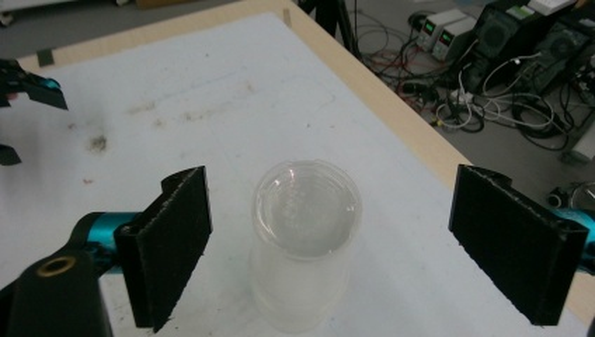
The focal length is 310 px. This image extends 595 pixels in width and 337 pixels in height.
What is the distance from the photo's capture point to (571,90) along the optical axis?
4.856ft

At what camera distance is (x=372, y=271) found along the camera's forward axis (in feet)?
0.989

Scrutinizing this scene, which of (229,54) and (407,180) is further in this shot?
(229,54)

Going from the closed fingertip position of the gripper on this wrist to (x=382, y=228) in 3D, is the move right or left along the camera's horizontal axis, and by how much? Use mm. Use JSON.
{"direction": "right", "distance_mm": 83}

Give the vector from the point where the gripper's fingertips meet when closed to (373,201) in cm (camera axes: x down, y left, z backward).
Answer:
(3.1, -7.8, -23.4)

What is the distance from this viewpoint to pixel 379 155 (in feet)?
1.263

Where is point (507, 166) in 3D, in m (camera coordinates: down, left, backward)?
(-0.007, -0.852, -1.228)

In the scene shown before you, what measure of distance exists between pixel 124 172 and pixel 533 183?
55.29 inches

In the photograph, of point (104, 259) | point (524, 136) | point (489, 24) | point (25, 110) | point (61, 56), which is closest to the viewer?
point (104, 259)

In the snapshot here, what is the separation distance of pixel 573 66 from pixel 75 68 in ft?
5.749

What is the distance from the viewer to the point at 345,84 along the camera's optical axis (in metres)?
0.456

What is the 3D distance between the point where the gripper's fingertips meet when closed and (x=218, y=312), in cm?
22.0

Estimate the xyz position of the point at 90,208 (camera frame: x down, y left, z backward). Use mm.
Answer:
(44, 224, -328)

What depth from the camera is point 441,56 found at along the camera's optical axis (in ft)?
5.142

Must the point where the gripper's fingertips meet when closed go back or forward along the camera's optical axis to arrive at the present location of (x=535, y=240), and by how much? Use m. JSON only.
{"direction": "back", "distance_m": 0.045}

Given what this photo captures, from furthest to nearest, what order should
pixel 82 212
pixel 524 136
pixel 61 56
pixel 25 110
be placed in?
1. pixel 524 136
2. pixel 61 56
3. pixel 25 110
4. pixel 82 212

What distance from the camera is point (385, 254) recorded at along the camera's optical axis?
312mm

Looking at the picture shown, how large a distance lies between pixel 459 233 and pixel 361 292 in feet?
0.702

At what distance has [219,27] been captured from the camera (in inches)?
20.78

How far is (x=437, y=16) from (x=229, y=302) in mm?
1744

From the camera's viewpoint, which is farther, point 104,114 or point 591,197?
point 591,197

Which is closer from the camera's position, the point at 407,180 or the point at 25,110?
the point at 407,180

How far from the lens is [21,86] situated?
1.033 feet

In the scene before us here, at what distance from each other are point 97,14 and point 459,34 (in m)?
1.888

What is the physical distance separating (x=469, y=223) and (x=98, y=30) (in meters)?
1.979

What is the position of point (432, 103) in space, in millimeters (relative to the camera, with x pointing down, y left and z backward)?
(-299, -625, -1400)

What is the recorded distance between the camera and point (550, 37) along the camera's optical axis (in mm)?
1217
